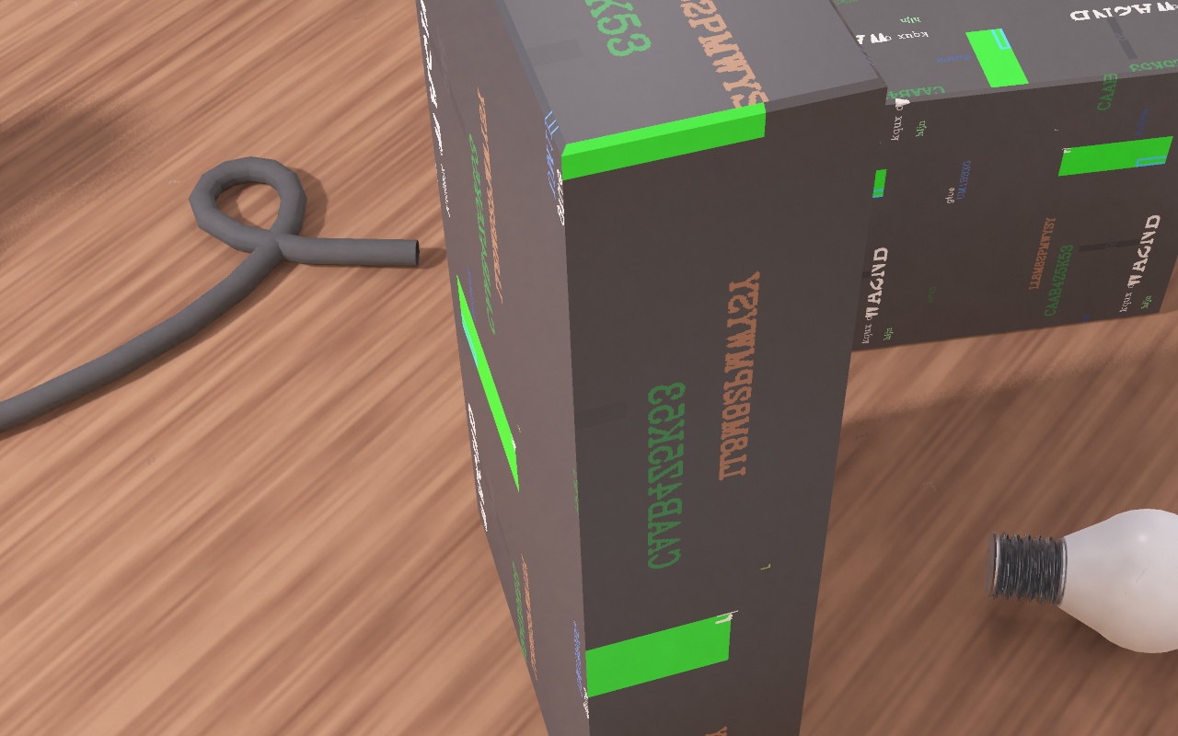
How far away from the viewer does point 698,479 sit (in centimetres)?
22.6

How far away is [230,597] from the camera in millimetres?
356

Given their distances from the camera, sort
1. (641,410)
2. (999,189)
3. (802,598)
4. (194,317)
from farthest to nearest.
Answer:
(194,317)
(999,189)
(802,598)
(641,410)

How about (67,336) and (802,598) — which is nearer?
(802,598)

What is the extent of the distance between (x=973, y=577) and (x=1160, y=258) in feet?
0.30

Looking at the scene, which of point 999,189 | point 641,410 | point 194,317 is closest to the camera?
point 641,410

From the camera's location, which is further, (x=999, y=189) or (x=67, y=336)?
(x=67, y=336)

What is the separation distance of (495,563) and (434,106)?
0.12 m

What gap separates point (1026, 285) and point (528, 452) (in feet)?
0.56

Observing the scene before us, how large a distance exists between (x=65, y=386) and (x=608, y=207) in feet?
0.78

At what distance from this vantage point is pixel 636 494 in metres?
0.22

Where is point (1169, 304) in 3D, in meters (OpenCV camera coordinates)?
(0.139, -0.015, 0.405)

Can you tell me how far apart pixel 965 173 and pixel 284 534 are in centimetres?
16.5

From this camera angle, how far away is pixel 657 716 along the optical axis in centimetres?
27.0

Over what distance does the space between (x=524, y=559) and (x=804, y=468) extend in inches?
3.31

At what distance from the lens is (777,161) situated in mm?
187

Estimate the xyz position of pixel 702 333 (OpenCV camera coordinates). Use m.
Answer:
(0.014, -0.004, 0.204)

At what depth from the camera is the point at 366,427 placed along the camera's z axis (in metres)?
0.39

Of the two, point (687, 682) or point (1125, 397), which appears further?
point (1125, 397)

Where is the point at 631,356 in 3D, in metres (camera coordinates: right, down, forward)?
(0.005, -0.001, 0.204)

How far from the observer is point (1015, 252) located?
379mm

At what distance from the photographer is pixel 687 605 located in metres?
0.25

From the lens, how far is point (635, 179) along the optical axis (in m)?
0.18
